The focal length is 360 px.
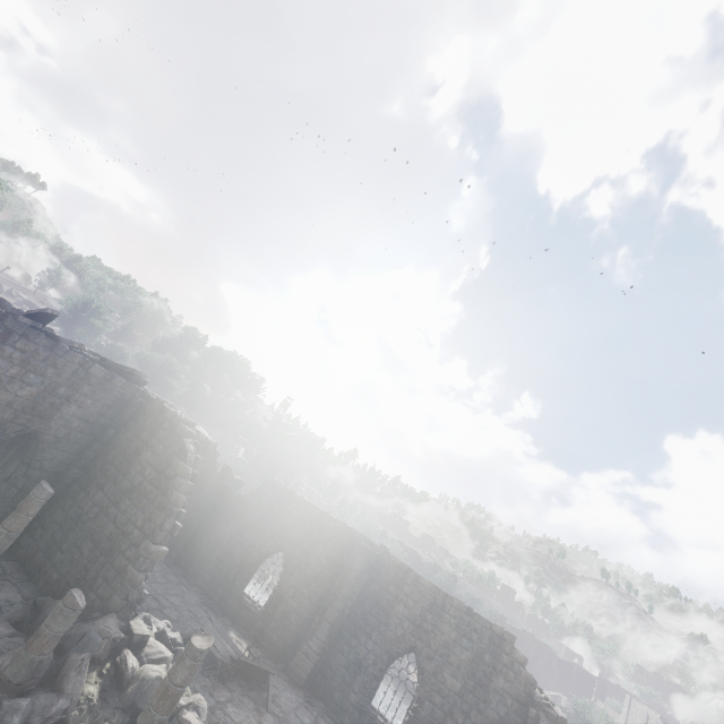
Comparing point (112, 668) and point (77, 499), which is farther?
point (77, 499)

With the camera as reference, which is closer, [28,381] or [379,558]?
[28,381]

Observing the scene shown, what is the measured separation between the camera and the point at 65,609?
8.76m

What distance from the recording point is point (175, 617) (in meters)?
15.9

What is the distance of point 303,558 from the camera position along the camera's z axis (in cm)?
1991

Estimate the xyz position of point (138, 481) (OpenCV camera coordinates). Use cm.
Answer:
(-831, 444, 1346)

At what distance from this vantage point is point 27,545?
42.3 ft

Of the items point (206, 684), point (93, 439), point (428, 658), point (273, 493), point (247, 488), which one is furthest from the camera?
point (247, 488)

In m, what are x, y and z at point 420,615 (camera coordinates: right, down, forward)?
(2.84, 12.39, 17.66)

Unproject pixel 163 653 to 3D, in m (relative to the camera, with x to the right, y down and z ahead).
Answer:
(-6.00, 8.80, 10.94)

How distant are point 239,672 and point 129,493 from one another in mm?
8506

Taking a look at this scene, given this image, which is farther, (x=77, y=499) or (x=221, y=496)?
(x=221, y=496)

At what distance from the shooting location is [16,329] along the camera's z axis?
11078 millimetres

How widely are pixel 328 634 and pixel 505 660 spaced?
26.8ft

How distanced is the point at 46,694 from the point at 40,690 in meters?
0.21

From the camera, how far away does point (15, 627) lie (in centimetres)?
1020

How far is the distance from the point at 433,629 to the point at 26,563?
16799 millimetres

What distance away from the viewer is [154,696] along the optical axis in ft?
25.0

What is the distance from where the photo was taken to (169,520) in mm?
12594

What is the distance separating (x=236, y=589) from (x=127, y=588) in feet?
32.0

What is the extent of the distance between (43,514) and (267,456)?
36146mm

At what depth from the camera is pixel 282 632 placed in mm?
18375

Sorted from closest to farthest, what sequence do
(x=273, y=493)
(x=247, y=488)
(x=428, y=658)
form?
(x=428, y=658), (x=273, y=493), (x=247, y=488)
